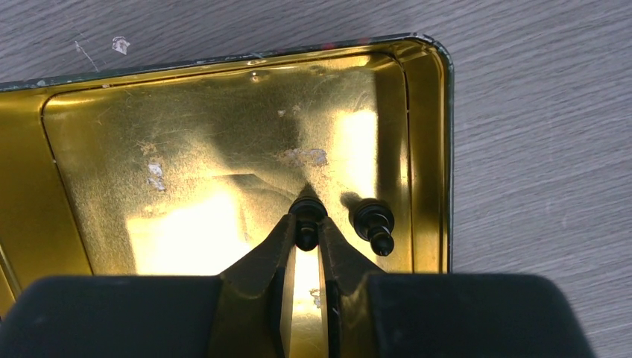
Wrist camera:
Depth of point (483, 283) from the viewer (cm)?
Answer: 3.3
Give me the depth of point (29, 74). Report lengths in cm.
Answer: 14.8
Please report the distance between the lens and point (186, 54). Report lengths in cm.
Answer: 14.5
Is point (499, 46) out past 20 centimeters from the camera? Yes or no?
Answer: No.
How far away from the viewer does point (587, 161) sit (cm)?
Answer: 15.5
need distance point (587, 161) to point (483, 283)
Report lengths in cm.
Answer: 17.0
